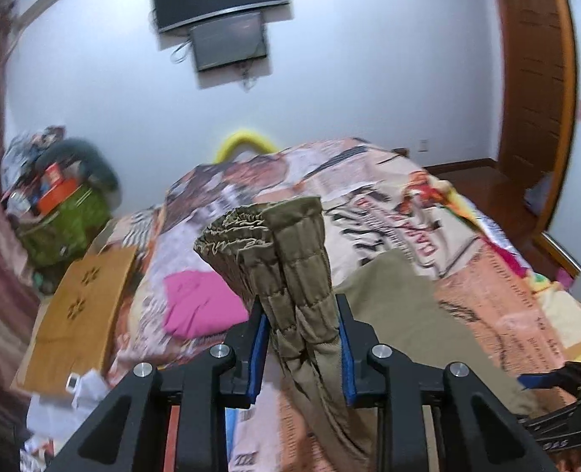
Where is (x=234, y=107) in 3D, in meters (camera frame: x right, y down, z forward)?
(-0.327, -0.734, 1.331)

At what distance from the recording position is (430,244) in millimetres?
442

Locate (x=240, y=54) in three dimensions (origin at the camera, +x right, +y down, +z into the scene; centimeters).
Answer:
(-27.0, -95.1, 110.3)

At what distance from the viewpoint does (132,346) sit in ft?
1.247

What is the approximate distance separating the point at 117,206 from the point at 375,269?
5.756ft

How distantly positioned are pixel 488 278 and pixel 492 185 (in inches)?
71.04

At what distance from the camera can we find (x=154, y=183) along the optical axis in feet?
4.843

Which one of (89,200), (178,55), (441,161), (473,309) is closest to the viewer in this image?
(473,309)

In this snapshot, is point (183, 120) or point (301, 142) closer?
point (183, 120)

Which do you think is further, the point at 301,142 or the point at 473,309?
the point at 301,142

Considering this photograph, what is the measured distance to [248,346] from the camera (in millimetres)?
84

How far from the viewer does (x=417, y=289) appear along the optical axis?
33.6 cm

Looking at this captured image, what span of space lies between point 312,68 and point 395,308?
4.699 feet

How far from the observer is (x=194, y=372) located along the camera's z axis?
0.067m

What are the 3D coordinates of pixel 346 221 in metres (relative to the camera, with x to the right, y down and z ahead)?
(0.110, -0.029, 0.499)

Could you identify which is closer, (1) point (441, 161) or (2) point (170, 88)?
(2) point (170, 88)

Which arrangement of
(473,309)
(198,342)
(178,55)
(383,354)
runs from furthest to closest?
(178,55), (198,342), (473,309), (383,354)

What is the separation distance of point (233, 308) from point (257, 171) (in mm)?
466

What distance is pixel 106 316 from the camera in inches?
19.21

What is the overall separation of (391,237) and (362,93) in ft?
4.340

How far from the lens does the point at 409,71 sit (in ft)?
4.377

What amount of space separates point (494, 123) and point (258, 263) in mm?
2568

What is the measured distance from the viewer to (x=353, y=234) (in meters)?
0.463
